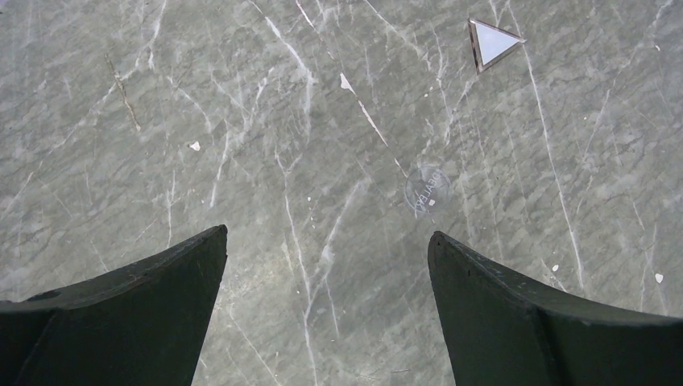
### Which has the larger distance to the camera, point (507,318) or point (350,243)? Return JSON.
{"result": "point (350,243)"}

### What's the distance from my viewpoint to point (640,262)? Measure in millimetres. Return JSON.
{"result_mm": 356}

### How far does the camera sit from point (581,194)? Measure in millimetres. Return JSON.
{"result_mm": 369}

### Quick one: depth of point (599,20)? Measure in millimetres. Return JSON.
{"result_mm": 407}

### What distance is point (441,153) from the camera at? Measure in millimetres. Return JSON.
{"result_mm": 376}

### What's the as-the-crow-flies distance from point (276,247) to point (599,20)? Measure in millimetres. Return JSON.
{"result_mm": 458}

